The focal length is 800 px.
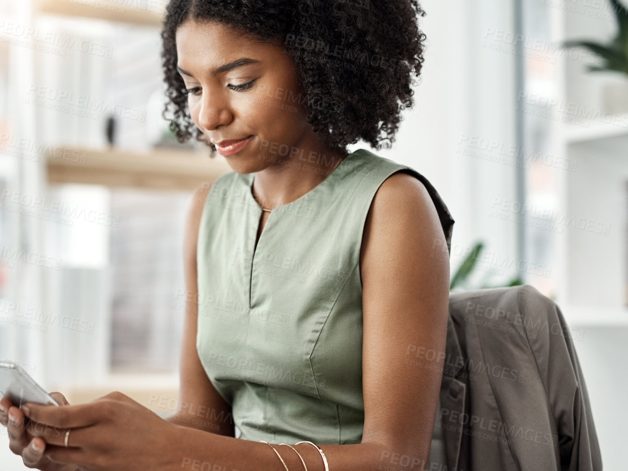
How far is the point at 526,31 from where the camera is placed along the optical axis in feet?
8.23

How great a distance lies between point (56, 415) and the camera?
0.71m

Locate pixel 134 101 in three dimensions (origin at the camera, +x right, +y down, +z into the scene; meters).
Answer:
(-0.70, -0.52, 3.05)

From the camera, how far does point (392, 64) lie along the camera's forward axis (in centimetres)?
116

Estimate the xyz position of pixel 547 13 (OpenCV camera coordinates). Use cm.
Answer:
(70, -66, 242)

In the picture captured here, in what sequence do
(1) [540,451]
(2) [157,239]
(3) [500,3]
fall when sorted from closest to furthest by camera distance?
1. (1) [540,451]
2. (3) [500,3]
3. (2) [157,239]

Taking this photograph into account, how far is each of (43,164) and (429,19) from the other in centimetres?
129

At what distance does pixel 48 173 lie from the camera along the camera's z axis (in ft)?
7.63

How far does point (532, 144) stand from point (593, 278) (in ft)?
2.31

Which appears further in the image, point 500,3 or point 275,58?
point 500,3

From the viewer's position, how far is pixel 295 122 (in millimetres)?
1081

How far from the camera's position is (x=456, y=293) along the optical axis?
45.1 inches

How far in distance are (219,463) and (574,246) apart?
4.19 ft

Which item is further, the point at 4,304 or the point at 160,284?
the point at 160,284

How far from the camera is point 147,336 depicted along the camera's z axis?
3102 millimetres

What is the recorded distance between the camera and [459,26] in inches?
98.6

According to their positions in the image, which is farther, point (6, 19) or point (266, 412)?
point (6, 19)

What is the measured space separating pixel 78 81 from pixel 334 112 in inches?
71.8

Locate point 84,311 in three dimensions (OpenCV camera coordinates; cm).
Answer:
(-71, 24, 247)

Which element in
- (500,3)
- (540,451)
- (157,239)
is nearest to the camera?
(540,451)

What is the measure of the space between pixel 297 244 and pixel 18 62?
1683 millimetres

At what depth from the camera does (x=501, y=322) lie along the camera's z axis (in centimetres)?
105

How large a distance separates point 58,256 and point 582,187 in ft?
5.96
